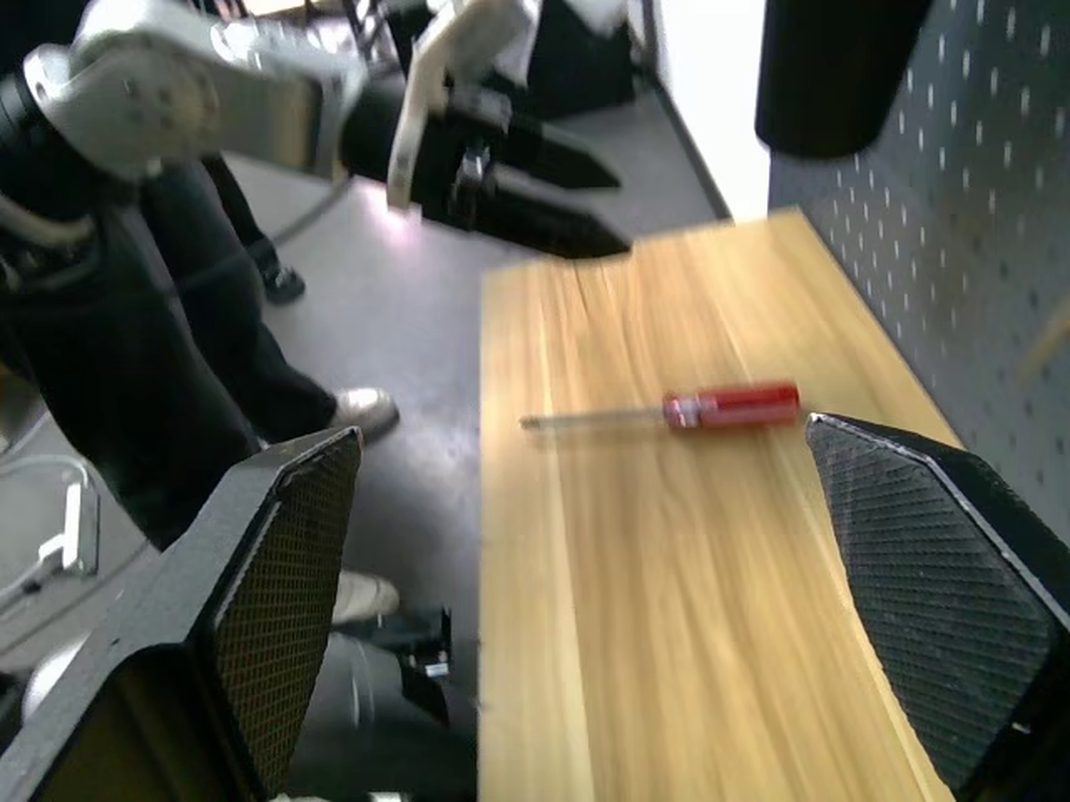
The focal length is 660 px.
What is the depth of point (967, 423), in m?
0.368
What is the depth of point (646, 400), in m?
0.449
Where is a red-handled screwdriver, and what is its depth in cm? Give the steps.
Position in the image: (756, 405)
Opposite edges: (522, 425), (800, 400)
Apparent size = sqrt((800 - 522)^2 + (425 - 400)^2) = 279 px
Real size: about 18.0 cm
Depth = focal length * real size / apparent size = 660 * 18.0 / 279 = 42.6 cm
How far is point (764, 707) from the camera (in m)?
0.297
